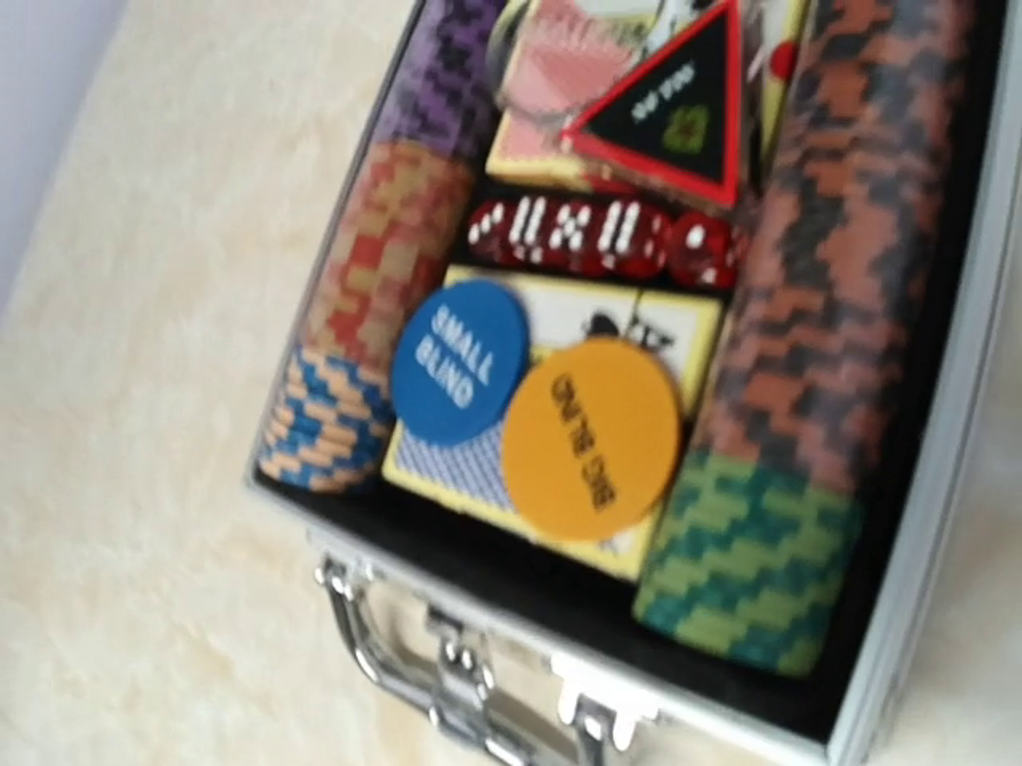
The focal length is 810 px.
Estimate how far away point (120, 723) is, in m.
0.341
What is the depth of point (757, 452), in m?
0.147
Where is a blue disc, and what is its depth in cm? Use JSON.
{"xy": [463, 347], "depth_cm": 22.2}
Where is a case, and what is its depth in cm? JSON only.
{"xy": [513, 594], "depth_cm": 18.8}
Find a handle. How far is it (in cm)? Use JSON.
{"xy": [452, 694], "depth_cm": 21.0}
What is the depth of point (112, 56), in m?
0.618
